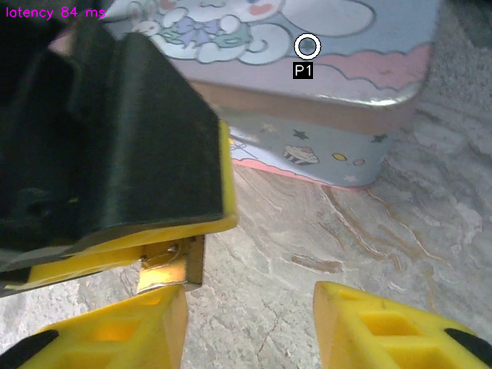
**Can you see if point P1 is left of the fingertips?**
no

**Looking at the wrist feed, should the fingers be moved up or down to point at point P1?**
Up, in the image.

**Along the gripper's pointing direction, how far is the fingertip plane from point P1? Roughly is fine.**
Point P1: 0.04 meters.

